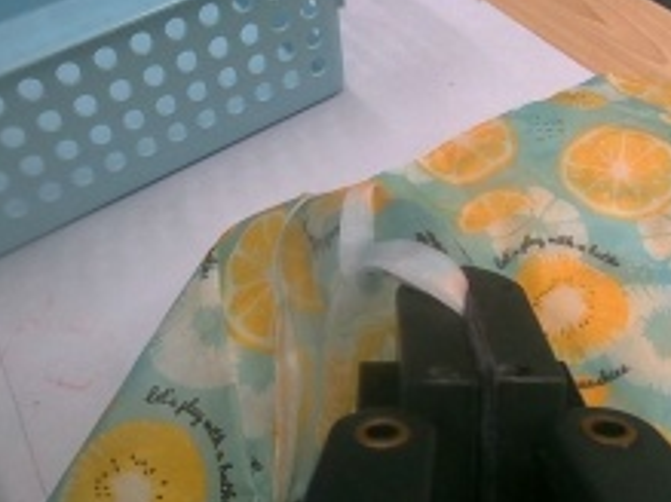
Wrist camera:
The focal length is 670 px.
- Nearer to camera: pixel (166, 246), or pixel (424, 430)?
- Pixel (424, 430)
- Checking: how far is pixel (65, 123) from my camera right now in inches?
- Approximately 10.8 inches
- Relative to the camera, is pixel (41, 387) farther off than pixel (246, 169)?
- No
